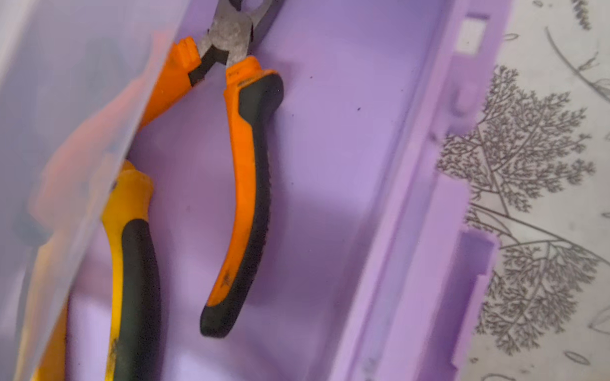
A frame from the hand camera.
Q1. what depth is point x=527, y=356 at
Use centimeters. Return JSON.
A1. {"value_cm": 11.5}

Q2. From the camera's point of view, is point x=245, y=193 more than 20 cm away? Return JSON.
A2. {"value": false}

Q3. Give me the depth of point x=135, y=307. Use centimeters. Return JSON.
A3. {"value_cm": 11.2}

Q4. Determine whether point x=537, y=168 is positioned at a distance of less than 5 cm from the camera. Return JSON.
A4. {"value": false}

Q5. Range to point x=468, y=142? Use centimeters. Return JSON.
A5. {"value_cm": 13.4}

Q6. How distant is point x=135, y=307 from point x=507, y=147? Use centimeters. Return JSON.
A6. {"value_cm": 14.2}

